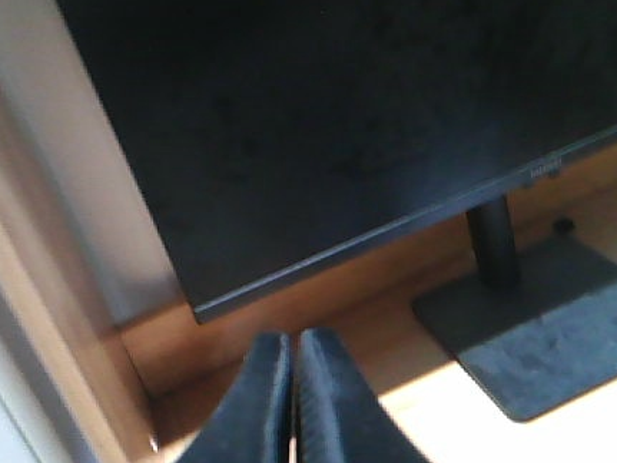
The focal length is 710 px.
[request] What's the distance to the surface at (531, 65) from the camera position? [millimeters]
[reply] It's 475 millimeters away.
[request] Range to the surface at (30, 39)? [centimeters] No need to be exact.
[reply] The surface at (30, 39) sits about 54 centimeters away.
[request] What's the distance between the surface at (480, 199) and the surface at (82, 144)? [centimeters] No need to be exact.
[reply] ~33 centimeters
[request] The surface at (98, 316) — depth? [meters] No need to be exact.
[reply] Estimated at 0.55 meters.
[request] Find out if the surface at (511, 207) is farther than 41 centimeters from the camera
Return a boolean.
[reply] true
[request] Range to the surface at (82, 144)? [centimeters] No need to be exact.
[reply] Depth: 59 centimeters.
